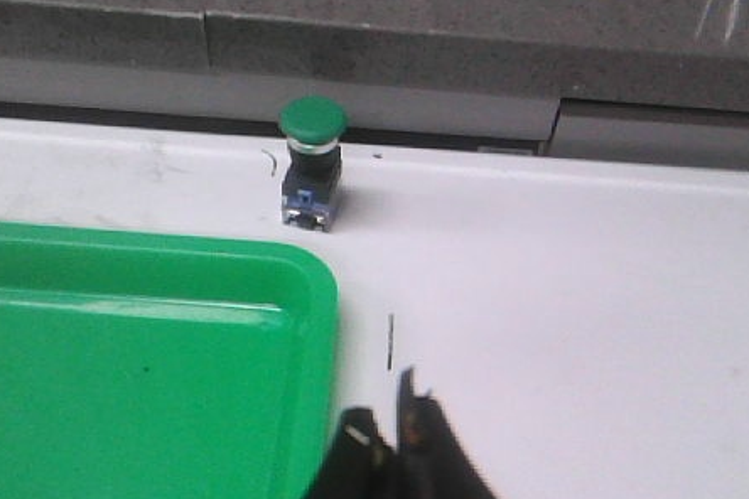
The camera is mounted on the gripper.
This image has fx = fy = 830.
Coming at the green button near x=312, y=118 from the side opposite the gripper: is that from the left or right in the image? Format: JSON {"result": "left"}
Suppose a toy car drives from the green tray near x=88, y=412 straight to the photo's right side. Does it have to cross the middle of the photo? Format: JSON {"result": "yes"}
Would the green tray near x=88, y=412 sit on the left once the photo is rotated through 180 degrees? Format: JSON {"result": "no"}
